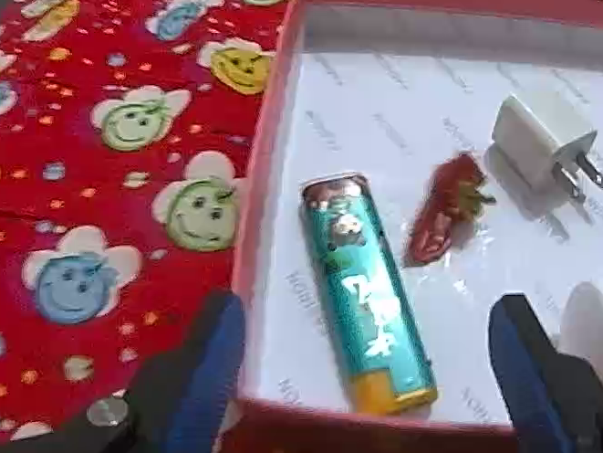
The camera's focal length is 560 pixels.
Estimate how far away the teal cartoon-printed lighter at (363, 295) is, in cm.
16.4
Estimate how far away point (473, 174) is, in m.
0.18
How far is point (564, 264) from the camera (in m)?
0.18
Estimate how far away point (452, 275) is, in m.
0.18
